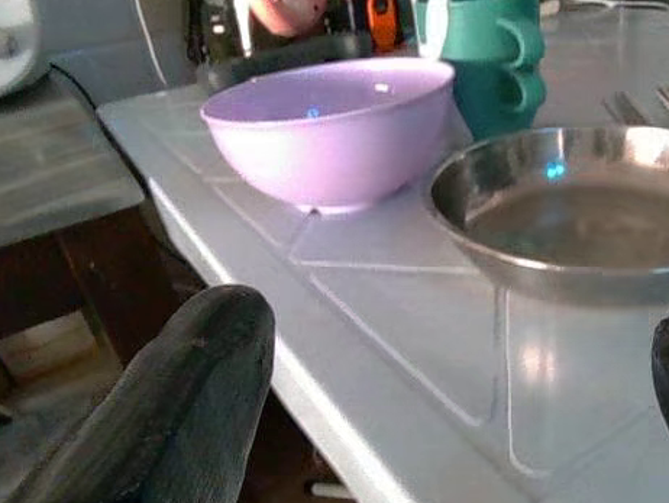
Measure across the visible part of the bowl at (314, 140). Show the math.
Actual size ≈ 12.1 cm
Edge pixels: (223, 155), (447, 120)
Size in the image = √((447 − 223)² + (155 − 120)²) = 227 px
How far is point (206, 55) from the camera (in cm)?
89.7
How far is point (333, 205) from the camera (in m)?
0.324
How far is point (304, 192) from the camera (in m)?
0.313
